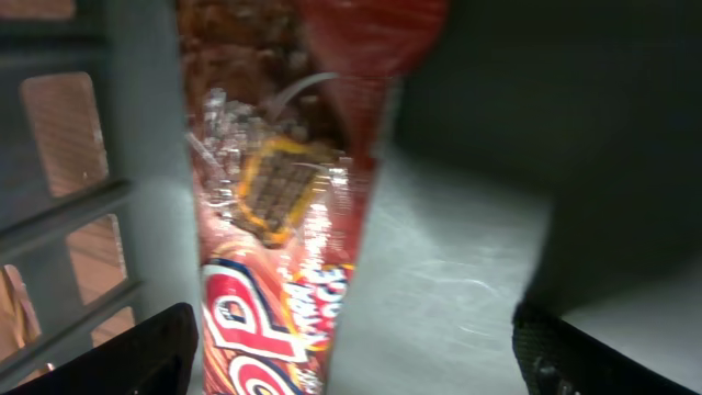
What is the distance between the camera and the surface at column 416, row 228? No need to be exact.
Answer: It's about 3 inches away.
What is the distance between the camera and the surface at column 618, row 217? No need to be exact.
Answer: It's about 3 inches away.
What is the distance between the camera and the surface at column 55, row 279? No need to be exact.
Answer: It's about 3 inches away.
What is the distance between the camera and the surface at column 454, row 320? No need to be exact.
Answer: It's about 4 inches away.
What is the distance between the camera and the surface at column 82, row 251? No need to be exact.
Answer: It's about 3 inches away.
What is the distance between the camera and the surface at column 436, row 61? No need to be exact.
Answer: It's about 3 inches away.
